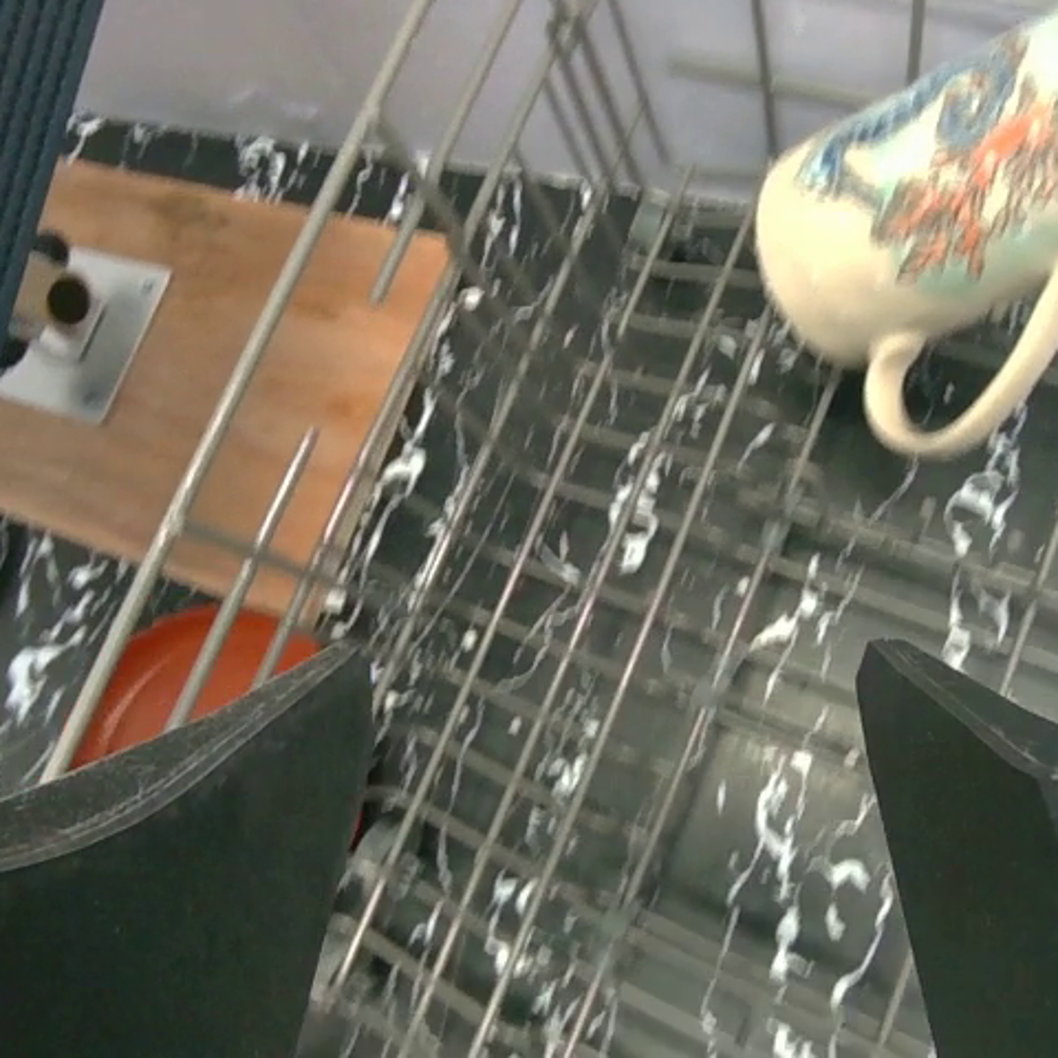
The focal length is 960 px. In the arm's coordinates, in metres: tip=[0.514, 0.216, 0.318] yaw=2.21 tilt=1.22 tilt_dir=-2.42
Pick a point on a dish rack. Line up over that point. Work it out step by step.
Dish rack: pixel (631, 541)
Spot straight below the gripper: (769, 793)
Gap right in the picture ≈ -0.059 m
Gap up in the picture ≈ 0.120 m
Picture right, in the arm's axes = (cos(yaw), sin(yaw)) = (cos(2.21), sin(2.21)) = (-0.597, 0.803)
Picture up, in the arm's axes = (-sin(yaw), cos(yaw)) = (-0.803, -0.597)
Move = gap right × picture right + gap up × picture up = -0.059 × (-0.597, 0.803) + 0.120 × (-0.803, -0.597) = (-0.061, -0.119) m
New position = tip + move = (0.514, 0.216) + (-0.061, -0.119) = (0.453, 0.097) m
Distance to move = √((-0.061)² + (-0.119)²) = 0.134 m
Already lined up (within 0.02 m)? 0.134 ≥ 0.02, so no
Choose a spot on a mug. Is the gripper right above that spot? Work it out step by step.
Mug: pixel (1052, 155)
Spot straight below the gripper: (769, 793)
Gap right in the picture ≈ 0.106 m
Gap up in the picture ≈ 0.161 m
Picture right, in the arm's axes = (cos(yaw), sin(yaw)) = (cos(2.21), sin(2.21)) = (-0.597, 0.803)
Picture up, in the arm's axes = (-sin(yaw), cos(yaw)) = (-0.803, -0.597)
Move = gap right × picture right + gap up × picture up = 0.106 × (-0.597, 0.803) + 0.161 × (-0.803, -0.597) = (-0.193, -0.011) m
New position = tip + move = (0.514, 0.216) + (-0.193, -0.011) = (0.321, 0.205) m
Distance to move = √((-0.193)² + (-0.011)²) = 0.193 m
Lined up (within 0.02 m)? 0.193 ≥ 0.02, so no
